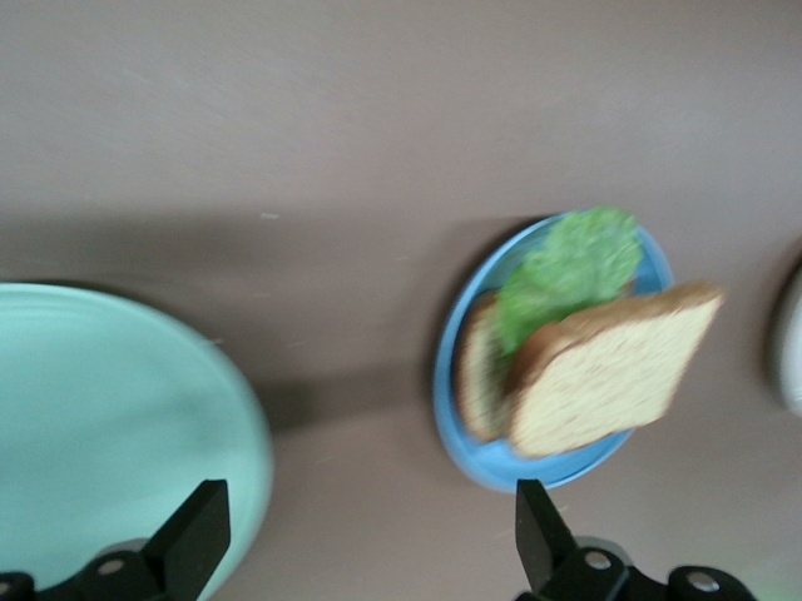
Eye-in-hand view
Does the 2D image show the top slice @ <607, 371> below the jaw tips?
No.
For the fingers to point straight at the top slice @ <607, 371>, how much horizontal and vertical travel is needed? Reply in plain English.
That's 4.9 inches to the right and 0.6 inches up.
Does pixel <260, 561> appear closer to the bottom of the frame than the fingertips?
Yes.
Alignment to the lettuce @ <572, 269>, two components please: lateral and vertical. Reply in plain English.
Just 4.3 inches to the right and 2.9 inches up.
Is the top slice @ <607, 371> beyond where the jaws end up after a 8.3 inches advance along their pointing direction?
No.
